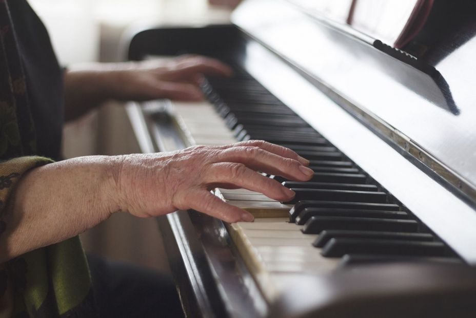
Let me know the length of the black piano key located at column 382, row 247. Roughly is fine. 8 cm
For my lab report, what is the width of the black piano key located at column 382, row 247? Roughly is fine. 1 cm
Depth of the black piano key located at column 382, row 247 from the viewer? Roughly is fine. 57 cm
